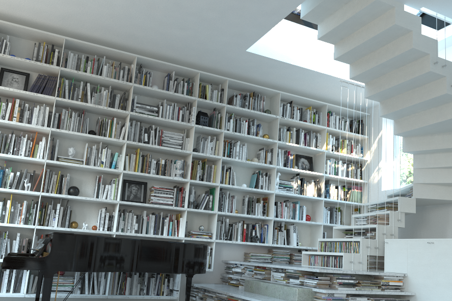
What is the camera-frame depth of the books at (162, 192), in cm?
580.7
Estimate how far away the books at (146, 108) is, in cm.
585.5
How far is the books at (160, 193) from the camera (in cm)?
580.3
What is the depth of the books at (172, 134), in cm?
597.8
